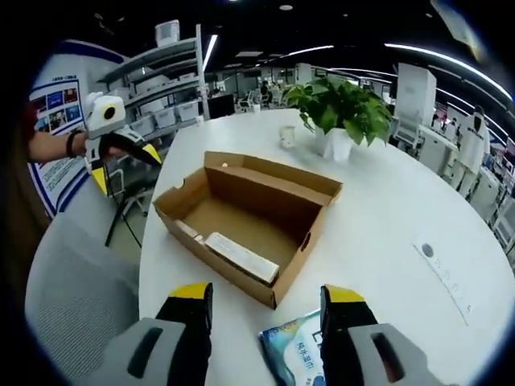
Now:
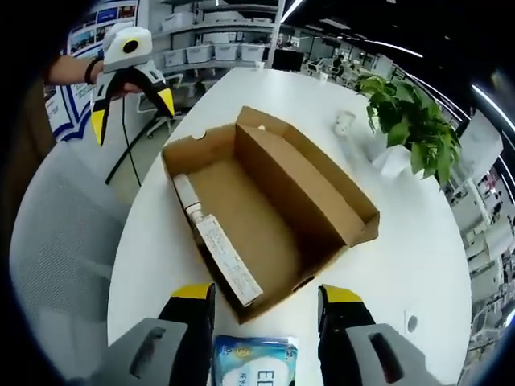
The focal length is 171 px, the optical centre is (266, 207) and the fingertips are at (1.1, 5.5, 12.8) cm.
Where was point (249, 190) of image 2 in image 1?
[235, 213]
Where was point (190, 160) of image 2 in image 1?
[180, 206]
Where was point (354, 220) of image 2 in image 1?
[324, 196]
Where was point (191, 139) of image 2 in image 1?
[174, 189]
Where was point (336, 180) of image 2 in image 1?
[301, 178]
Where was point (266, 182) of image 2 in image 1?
[246, 201]
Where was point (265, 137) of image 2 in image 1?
[231, 169]
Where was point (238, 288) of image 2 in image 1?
[258, 270]
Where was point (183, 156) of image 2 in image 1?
[174, 204]
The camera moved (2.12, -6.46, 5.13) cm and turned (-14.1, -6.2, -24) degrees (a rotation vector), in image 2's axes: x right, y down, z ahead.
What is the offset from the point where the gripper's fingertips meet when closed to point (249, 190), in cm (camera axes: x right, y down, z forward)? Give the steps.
Match in image 1: (235, 213)
Lens distortion: small
Corrected for the turn = (235, 213) rotated by (14.1, 6.2, 24) degrees = (262, 162)
Disparity in y = 162 - 190 = -28 px
Pixels from centre = 162 - 207 = -45 px
Depth = (focal length · move down - pixels from centre · move ahead) / disparity = (171 · (-6.46) - (-45) · 5.13) / (-28) = (-1104.66 - (-230.85)) / (-28) = -873.81 / (-28) = 31.2 cm
Right of the camera = (x - centre x) · depth / focal length = (249 - 266) · 31.2 / 171 = -3.1 cm
Down from the camera = (y - centre y) · depth / focal length = (190 - 207) · 31.2 / 171 = -3.1 cm
From the fingertips = (right, down, depth) - fingertips = (-3.1, -3.1, 31.2) - (1.1, 5.5, 12.8) = (-4.2, -8.6, 18.4) cm
Would the fingertips close on that exact spot? no
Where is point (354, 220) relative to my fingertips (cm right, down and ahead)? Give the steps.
Match in image 1: (324, 196)
Lens distortion: small
Corrected for the turn = (324, 196) rotated by (14.1, 6.2, 24) degrees = (356, 183)
Disparity in y = 183 - 220 = -37 px
Pixels from centre = 183 - 207 = -24 px
Depth = (focal length · move down - pixels from centre · move ahead) / disparity = (171 · (-6.46) - (-24) · 5.13) / (-37) = (-1104.66 - (-123.12)) / (-37) = -981.54 / (-37) = 26.5 cm
Right of the camera ≈ 15.2 cm
Down from the camera ≈ 2.2 cm
From the fingertips = (right, down, depth) - fingertips = (15.2, 2.2, 26.5) - (1.1, 5.5, 12.8) = (14.1, -3.3, 13.7) cm
Would the fingertips close on that exact spot? no
